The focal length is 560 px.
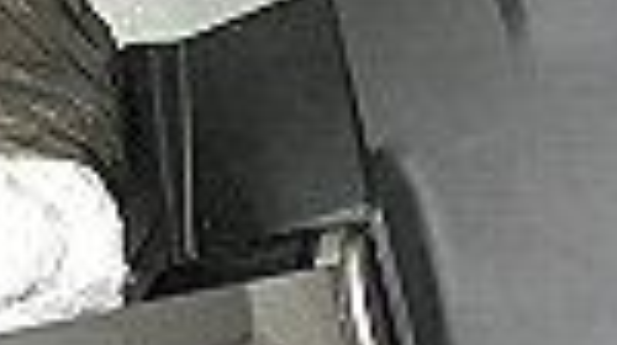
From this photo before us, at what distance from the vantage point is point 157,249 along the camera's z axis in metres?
0.558

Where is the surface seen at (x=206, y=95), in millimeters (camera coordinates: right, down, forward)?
(-110, -84, 605)

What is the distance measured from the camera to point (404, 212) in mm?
461

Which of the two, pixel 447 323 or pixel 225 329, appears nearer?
pixel 225 329

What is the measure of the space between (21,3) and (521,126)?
0.362 m

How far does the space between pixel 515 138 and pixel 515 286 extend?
11.6 cm

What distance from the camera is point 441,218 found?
45.0 cm

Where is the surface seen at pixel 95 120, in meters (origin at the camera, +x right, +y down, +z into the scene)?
(-0.134, -0.033, 0.354)

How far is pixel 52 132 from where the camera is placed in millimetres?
326

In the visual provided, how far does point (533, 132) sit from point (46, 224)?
351 mm

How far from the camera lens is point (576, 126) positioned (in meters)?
0.423

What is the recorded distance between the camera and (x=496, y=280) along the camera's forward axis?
1.409 feet

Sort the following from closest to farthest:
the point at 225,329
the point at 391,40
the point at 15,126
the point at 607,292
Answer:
the point at 225,329, the point at 15,126, the point at 607,292, the point at 391,40

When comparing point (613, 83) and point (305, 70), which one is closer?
point (613, 83)

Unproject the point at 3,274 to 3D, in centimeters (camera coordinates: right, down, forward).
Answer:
(-16.9, 5.7, 31.3)

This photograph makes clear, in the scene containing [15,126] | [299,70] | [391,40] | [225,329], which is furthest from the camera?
[299,70]

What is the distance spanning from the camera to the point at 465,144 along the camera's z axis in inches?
17.79

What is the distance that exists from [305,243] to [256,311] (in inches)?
5.47

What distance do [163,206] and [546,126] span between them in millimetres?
374

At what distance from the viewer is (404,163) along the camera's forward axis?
1.534 ft

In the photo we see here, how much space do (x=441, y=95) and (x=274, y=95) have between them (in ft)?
0.593

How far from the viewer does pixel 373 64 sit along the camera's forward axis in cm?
48.5

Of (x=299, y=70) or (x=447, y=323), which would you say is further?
(x=299, y=70)
